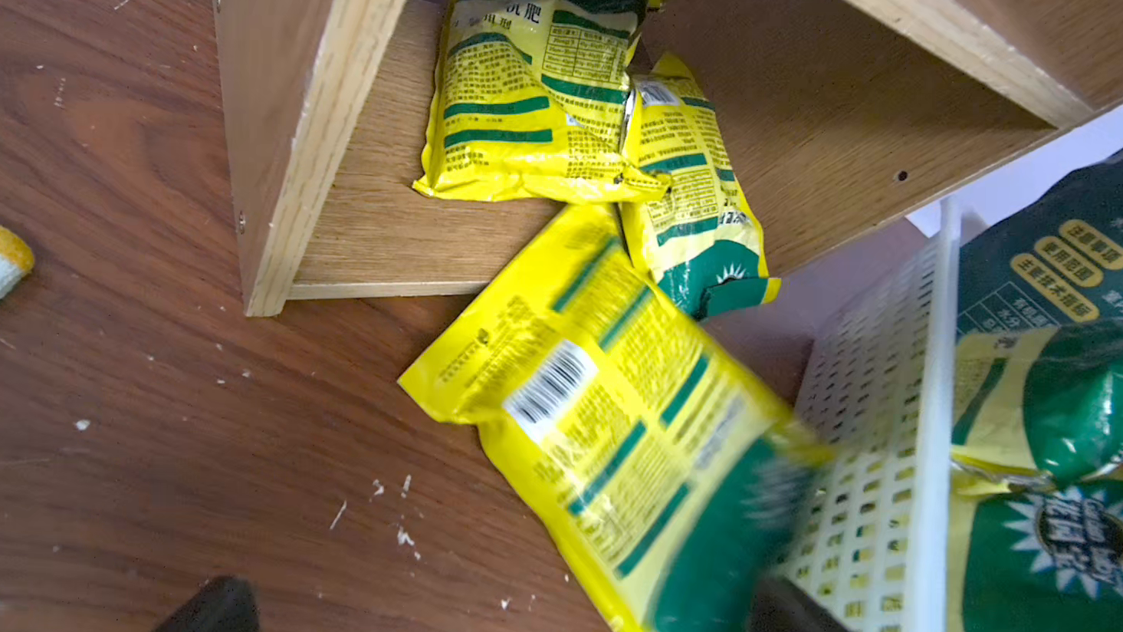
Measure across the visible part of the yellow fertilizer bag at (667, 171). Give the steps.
Actual span ≈ 11.3 cm
Edge pixels: (637, 95), (724, 311)
Span in the image = sqrt((724 - 637)^2 + (311 - 95)^2) = 233 px
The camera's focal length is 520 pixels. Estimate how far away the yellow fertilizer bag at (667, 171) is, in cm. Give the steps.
Distance = focal length * actual span / span in the image = 520 * 11.3 / 233 = 25.2 cm
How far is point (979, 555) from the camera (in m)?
0.206
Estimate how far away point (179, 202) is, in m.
0.186
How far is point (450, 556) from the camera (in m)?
0.187
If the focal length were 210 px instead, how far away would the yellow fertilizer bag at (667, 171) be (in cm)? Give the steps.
Distance = focal length * actual span / span in the image = 210 * 11.3 / 233 = 10.2 cm
